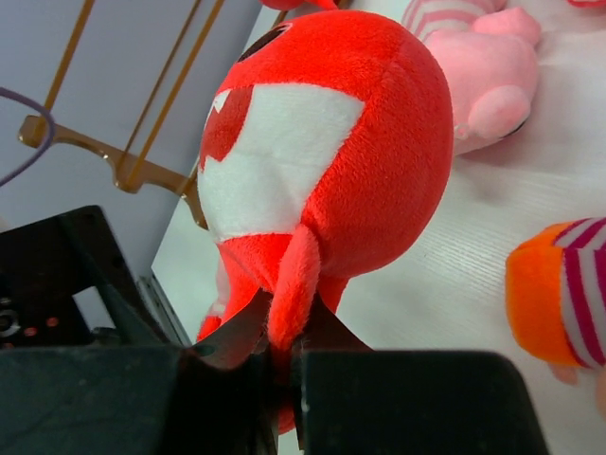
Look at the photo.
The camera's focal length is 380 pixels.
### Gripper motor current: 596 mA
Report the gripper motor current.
596 mA

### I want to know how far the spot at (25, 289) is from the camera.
approximately 21.9cm

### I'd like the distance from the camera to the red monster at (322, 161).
approximately 10.8cm

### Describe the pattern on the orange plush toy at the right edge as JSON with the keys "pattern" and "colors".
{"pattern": "stripes", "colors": ["magenta", "light pink"]}

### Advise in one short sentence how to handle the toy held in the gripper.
Grip it gently but securely, since it is soft and squashes easily.

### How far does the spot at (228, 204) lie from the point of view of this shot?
approximately 12.0cm

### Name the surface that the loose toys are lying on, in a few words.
A plain white surface

